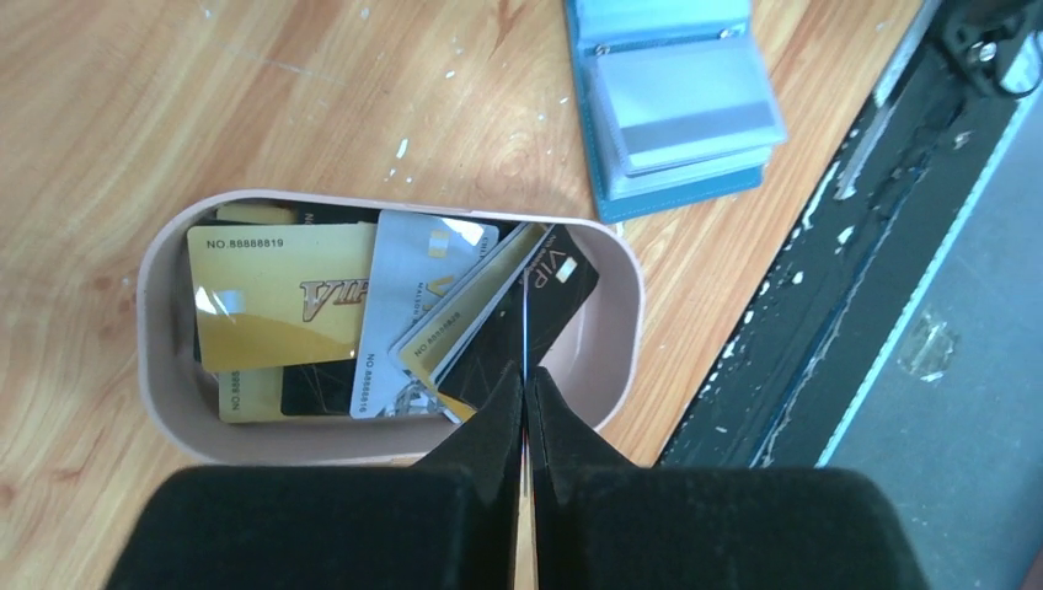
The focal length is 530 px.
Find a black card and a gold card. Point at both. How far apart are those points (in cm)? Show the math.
Black card: pixel (562, 275), depth ≈ 24.0 cm
Gold card: pixel (281, 275), depth ≈ 19.8 cm
Difference across the image ≈ 10.8 cm
Depth difference = 24.0 - 19.8 = 4.2 cm
Straight-line distance = √(difference across the image² + depth difference²) = √(10.8² + 4.2²) = 11.6 cm
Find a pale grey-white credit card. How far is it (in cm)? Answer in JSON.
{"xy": [428, 246], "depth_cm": 21.4}
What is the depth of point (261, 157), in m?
0.210
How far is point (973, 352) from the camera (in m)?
0.401
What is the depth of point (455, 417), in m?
0.241
